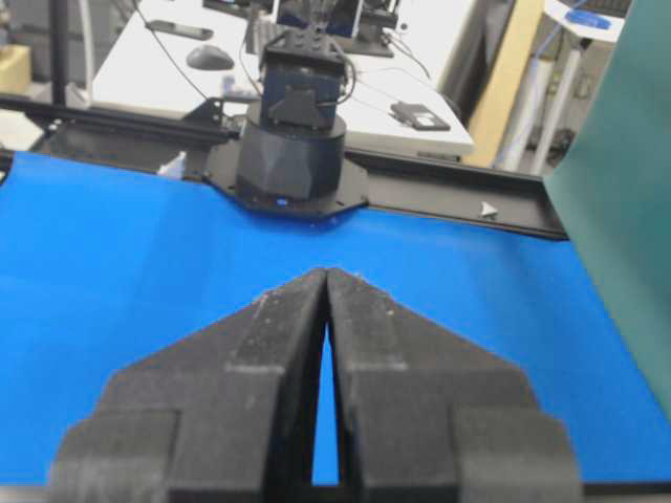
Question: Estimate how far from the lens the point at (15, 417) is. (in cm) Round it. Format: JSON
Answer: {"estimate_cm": 45}

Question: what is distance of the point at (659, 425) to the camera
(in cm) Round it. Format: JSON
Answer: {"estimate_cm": 57}

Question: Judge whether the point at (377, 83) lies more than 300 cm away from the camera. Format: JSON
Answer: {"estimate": false}

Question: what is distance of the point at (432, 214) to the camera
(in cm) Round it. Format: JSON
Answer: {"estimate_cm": 80}

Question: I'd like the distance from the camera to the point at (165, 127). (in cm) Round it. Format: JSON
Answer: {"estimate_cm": 87}

